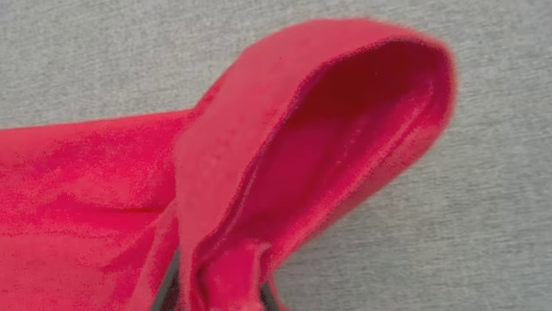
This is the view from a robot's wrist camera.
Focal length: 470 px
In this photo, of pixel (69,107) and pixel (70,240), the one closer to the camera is pixel (70,240).
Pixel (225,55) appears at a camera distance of 18.9 cm.
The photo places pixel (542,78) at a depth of 16.6 cm.
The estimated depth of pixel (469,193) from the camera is 15.7 cm.
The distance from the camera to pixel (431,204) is 15.8 cm.
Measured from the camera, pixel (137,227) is 16.5 cm away.
